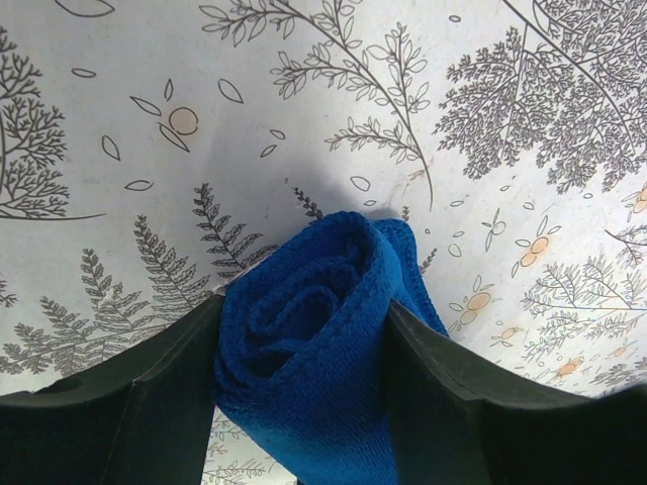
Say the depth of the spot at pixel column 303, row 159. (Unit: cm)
12.9 centimetres
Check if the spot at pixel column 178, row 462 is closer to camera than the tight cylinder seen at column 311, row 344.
yep
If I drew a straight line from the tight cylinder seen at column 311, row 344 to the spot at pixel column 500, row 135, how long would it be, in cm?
9.9 centimetres
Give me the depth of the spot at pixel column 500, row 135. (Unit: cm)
15.3 centimetres
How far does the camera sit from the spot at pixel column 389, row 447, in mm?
131 millimetres
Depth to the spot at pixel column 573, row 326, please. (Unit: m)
0.258 metres
